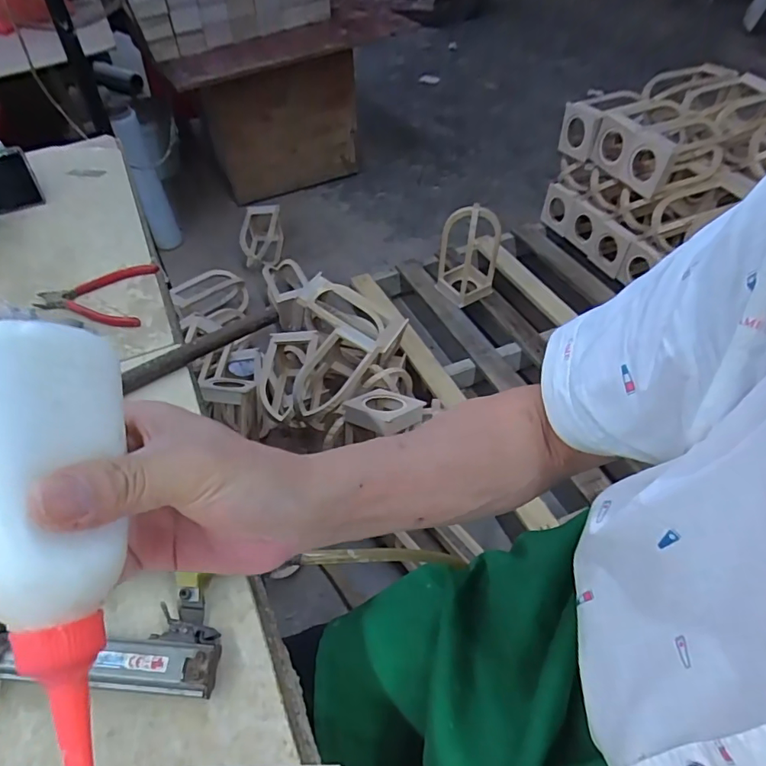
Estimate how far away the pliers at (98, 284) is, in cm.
62.7
